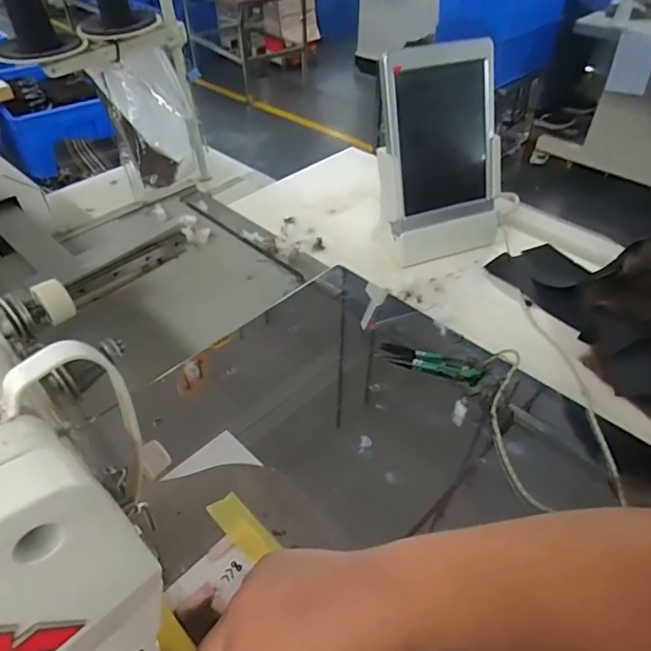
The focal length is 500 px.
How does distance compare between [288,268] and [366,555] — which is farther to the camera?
[288,268]

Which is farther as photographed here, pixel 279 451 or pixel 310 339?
pixel 310 339

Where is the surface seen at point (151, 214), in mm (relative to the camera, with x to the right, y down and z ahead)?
(-253, -162, 731)

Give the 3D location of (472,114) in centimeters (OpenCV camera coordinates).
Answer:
(18.5, -26.5, 63.0)

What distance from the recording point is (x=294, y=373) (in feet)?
1.707

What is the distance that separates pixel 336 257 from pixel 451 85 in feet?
0.824

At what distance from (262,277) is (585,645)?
490mm

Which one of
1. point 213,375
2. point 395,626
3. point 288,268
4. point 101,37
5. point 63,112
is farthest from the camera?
point 63,112

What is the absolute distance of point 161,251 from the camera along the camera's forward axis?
59.1 cm

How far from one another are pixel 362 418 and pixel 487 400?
0.127 metres

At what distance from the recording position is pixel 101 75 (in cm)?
81.2

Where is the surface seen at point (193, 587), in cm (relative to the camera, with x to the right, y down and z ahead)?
(-9.6, 19.0, 36.5)

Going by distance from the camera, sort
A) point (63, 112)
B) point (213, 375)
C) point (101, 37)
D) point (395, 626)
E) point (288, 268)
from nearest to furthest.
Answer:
1. point (395, 626)
2. point (213, 375)
3. point (288, 268)
4. point (101, 37)
5. point (63, 112)

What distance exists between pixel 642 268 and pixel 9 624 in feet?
1.730

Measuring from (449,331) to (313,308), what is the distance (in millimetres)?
156

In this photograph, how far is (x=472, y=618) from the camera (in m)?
0.281

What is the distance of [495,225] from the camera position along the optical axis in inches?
27.17

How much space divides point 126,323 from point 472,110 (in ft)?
1.616

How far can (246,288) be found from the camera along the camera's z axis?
63.2 cm

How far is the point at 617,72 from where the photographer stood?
2073mm

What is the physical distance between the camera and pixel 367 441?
45.6 cm

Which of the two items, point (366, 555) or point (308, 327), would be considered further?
point (308, 327)

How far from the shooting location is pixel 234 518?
0.404m
